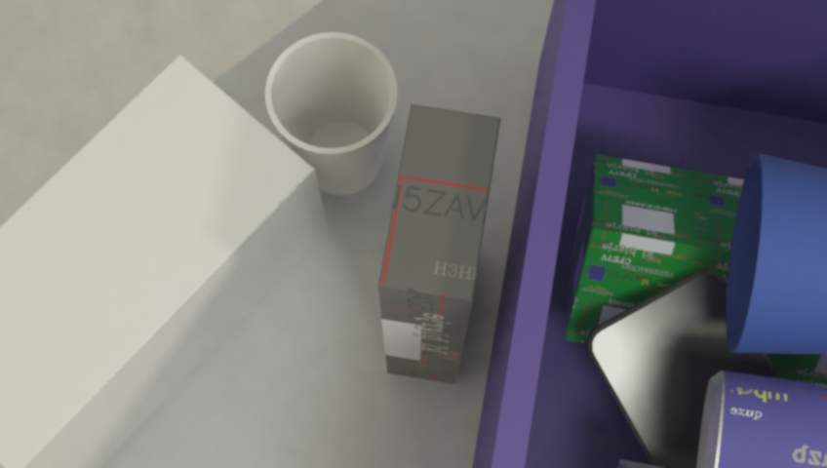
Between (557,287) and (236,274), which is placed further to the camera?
(557,287)

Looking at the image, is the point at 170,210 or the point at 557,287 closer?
the point at 170,210

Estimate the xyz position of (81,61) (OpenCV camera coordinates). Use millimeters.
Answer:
(-441, -228, 1558)

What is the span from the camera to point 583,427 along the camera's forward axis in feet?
2.100

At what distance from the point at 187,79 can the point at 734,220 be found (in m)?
0.286

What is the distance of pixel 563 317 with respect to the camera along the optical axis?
0.658 meters

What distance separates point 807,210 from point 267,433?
31.4 cm

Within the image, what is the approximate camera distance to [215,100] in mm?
595

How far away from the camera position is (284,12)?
5.187 feet

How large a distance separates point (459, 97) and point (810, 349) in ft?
0.916

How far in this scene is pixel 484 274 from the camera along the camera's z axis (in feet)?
2.202

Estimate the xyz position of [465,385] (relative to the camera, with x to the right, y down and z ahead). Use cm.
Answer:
(2.9, 8.4, 65.2)

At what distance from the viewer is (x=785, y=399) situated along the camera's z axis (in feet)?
1.603

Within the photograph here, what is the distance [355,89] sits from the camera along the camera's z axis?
0.657 m

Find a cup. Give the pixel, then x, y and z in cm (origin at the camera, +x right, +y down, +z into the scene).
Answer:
[334, 107], at (-4.6, -7.3, 67.9)

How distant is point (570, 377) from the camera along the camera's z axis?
2.127 feet

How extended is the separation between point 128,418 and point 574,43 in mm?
314
